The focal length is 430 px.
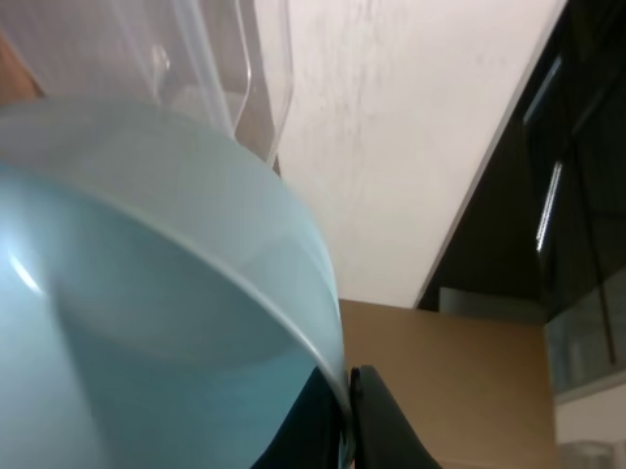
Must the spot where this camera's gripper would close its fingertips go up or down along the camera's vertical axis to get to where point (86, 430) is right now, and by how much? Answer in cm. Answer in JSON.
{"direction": "down", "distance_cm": 2.5}

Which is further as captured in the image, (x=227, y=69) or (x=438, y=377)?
(x=438, y=377)

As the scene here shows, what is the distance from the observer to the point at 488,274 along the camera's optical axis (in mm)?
1239

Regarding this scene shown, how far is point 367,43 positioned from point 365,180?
0.950 ft

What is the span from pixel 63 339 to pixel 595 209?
2758mm

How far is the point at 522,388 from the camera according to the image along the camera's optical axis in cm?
118.1

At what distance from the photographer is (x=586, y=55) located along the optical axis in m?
2.25

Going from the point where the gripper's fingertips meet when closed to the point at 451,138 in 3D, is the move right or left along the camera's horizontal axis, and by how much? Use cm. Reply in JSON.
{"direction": "right", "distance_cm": 21.4}

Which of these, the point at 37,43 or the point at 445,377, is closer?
the point at 37,43

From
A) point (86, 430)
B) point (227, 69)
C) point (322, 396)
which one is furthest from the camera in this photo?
point (227, 69)

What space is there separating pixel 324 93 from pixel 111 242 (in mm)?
541

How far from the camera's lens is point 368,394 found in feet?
0.24

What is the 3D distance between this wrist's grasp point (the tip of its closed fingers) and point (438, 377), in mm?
1232

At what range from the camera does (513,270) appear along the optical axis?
1.23 metres

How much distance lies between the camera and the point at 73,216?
0.12 meters

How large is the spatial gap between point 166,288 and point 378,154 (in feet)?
2.04

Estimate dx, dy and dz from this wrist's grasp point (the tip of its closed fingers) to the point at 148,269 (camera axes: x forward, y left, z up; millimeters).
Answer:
(41, 57, 23)

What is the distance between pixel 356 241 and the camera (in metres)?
1.00

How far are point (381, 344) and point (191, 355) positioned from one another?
117.7cm

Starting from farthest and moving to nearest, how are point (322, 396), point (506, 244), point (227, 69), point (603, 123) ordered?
1. point (603, 123)
2. point (506, 244)
3. point (227, 69)
4. point (322, 396)

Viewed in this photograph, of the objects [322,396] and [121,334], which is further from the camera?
[121,334]

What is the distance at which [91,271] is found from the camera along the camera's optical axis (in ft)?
0.43

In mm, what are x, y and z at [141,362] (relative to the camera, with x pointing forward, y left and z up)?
(143, 56, -42)

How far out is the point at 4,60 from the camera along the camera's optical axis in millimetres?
200

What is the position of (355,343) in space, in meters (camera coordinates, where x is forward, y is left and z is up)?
(1.260, -0.129, -0.326)

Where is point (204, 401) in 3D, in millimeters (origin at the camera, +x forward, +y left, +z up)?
(144, 36, -56)

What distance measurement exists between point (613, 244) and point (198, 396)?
8.683 ft
